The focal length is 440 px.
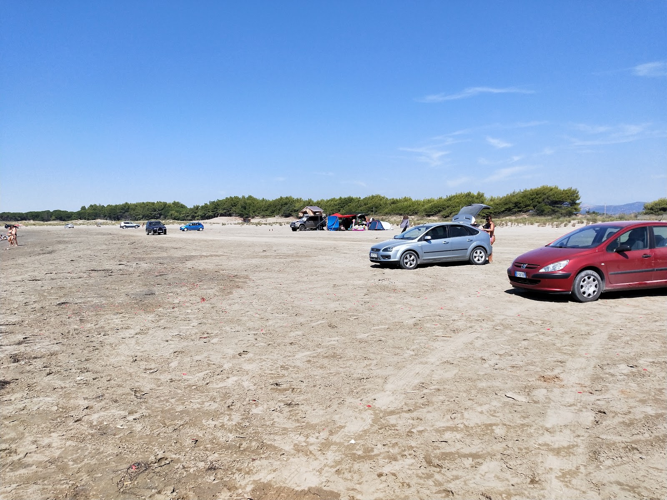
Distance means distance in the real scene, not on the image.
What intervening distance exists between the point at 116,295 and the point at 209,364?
20.7 feet

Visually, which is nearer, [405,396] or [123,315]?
[405,396]

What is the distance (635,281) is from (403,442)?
7.81 meters

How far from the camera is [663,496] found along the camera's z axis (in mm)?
2928

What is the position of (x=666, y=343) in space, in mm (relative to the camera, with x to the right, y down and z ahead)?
(4659, 1303, 6117)

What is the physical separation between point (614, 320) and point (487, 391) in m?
4.27

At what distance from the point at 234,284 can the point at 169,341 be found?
5507 mm

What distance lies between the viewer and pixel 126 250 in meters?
26.6

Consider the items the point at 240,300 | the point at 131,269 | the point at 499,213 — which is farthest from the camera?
the point at 499,213

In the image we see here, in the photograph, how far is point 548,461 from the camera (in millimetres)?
3324

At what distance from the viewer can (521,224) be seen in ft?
161

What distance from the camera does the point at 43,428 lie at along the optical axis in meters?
3.95

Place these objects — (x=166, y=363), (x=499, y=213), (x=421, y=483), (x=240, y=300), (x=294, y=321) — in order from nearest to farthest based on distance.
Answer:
(x=421, y=483) → (x=166, y=363) → (x=294, y=321) → (x=240, y=300) → (x=499, y=213)

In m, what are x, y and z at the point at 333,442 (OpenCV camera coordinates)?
(0.00, 1.61, 3.67)

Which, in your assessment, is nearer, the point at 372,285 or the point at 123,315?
the point at 123,315

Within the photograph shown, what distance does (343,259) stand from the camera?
18562mm

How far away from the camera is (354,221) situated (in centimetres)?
5128

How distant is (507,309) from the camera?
8.53 meters

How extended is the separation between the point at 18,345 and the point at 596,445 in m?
7.41

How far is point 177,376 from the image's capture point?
17.1 ft

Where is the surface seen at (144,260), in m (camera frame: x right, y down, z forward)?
(-8.57, 0.48, 19.80)

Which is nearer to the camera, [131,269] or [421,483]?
[421,483]

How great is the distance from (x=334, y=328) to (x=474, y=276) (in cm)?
689
